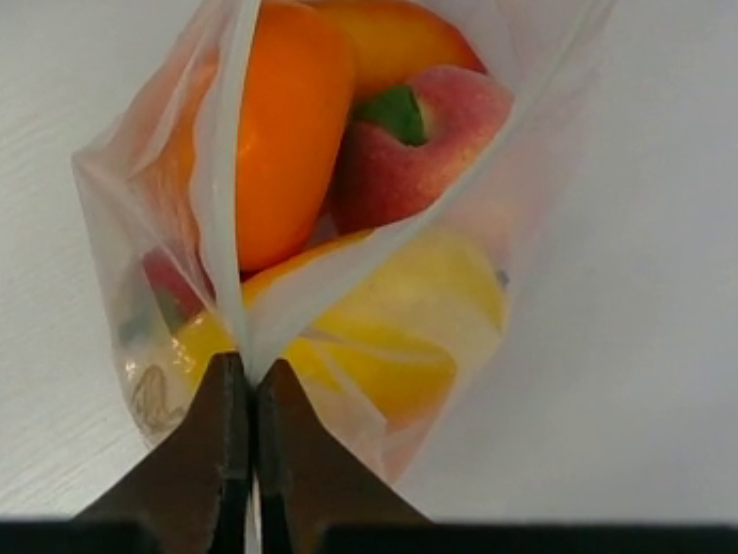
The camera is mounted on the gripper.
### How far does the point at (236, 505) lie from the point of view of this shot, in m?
Depth: 0.086 metres.

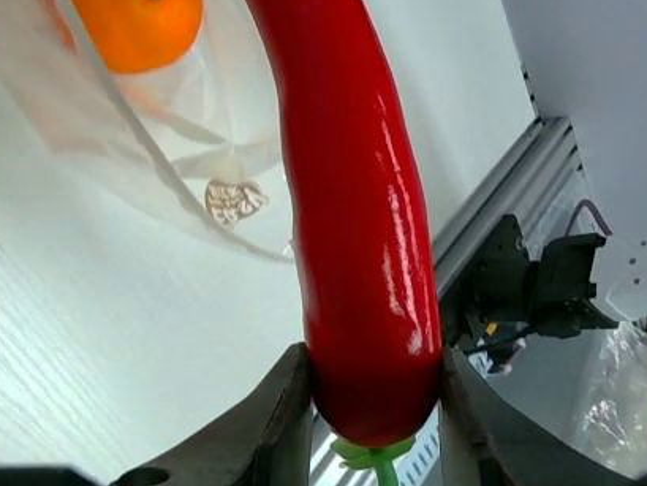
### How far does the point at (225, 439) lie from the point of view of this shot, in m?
Depth: 0.086 metres.

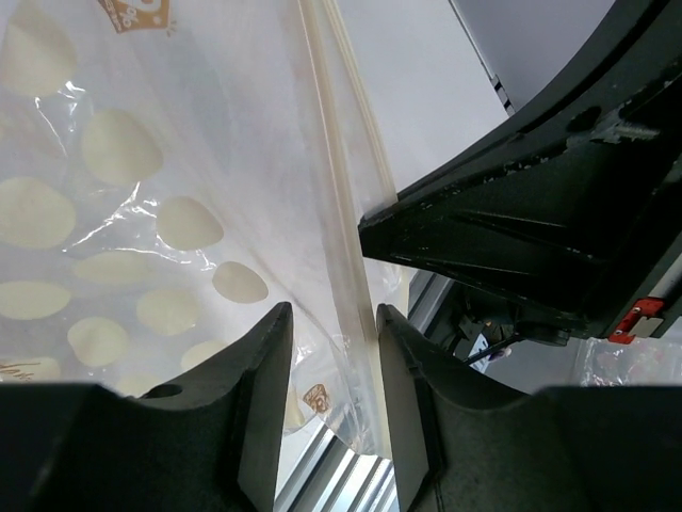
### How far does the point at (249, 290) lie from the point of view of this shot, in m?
Depth: 0.333 metres.

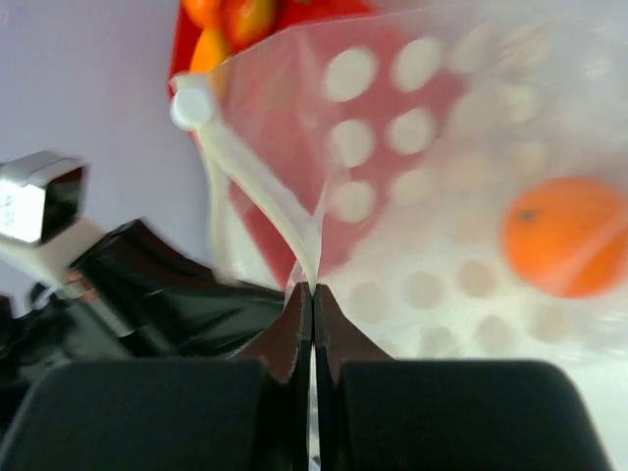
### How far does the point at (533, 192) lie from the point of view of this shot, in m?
Depth: 0.253 metres.

